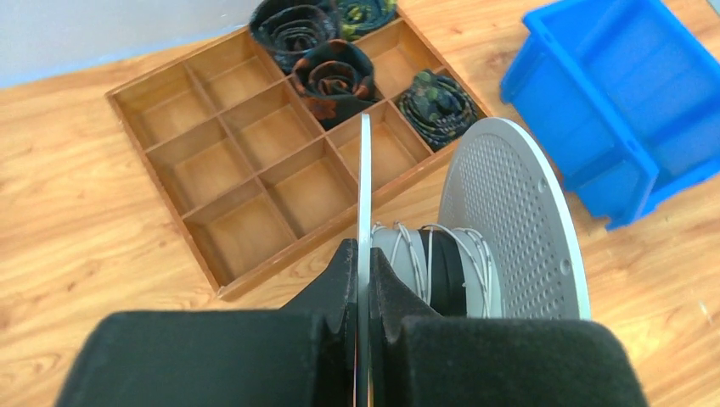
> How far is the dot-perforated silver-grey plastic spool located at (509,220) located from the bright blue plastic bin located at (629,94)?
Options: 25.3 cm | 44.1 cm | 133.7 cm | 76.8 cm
44.1 cm
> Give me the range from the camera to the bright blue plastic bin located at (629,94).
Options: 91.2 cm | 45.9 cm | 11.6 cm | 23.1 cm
45.9 cm
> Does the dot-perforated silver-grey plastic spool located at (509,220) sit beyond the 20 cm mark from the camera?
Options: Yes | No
No
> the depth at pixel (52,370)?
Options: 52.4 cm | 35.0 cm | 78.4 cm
35.0 cm
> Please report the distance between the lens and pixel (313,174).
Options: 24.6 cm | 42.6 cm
42.6 cm
